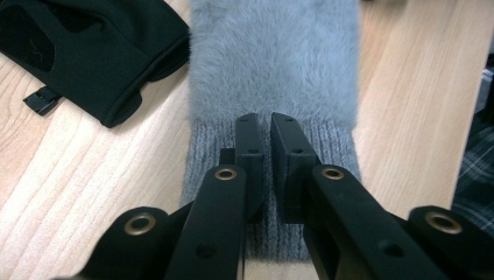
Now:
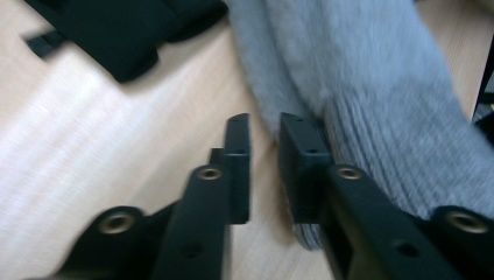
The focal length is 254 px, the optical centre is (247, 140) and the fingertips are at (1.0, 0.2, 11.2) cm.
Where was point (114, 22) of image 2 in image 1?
[95, 74]
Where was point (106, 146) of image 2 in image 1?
[101, 186]
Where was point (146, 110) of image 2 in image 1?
[133, 148]
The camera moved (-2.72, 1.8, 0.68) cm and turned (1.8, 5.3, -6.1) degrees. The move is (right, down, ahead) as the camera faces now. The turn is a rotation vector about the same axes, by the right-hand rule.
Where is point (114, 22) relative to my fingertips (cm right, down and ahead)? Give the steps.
In image 1: (95, 74)
Lens distortion: small
Without the rotation = (95, 74) rotated by (-1.8, -5.3, 6.1) degrees = (71, 61)
Parallax in x = 71 - 114 = -43 px
Pixels from centre = 71 - 247 = -176 px
Depth = (focal length * move right - pixels from centre * move ahead) / parallax = (254 * (-2.72) - (-176) * 0.68) / (-43) = (-690.88 - (-119.68)) / (-43) = -571.2 / (-43) = 13.3 cm
Right of the camera = (x - centre x) * depth / focal length = (114 - 247) * 13.3 / 254 = -7.0 cm
Down from the camera = (y - centre y) * depth / focal length = (22 - 140) * 13.3 / 254 = -6.2 cm
Offset = (right, down, depth) - fingertips = (-7.0, -6.2, 13.3) - (1.0, 0.2, 11.2) = (-8.0, -6.4, 2.1) cm
Between the fingers? no
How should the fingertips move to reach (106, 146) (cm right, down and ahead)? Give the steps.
In image 1: (101, 186)
Lens distortion: small
Without the rotation = (101, 186) rotated by (-1.8, -5.3, 6.1) degrees = (62, 179)
Parallax in x = 62 - 106 = -44 px
Pixels from centre = 62 - 247 = -185 px
Depth = (focal length * move right - pixels from centre * move ahead) / parallax = (254 * (-2.72) - (-185) * 0.68) / (-44) = (-690.88 - (-125.8)) / (-44) = -565.08 / (-44) = 12.8 cm
Right of the camera = (x - centre x) * depth / focal length = (106 - 247) * 12.8 / 254 = -7.1 cm
Down from the camera = (y - centre y) * depth / focal length = (146 - 140) * 12.8 / 254 = 0.3 cm
Offset = (right, down, depth) - fingertips = (-7.1, 0.3, 12.8) - (1.0, 0.2, 11.2) = (-8.1, 0.1, 1.6) cm
Between the fingers? no
